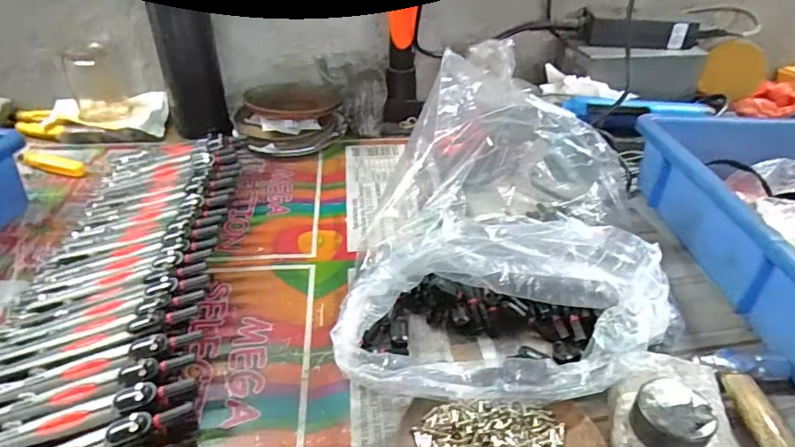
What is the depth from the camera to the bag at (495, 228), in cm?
37.9
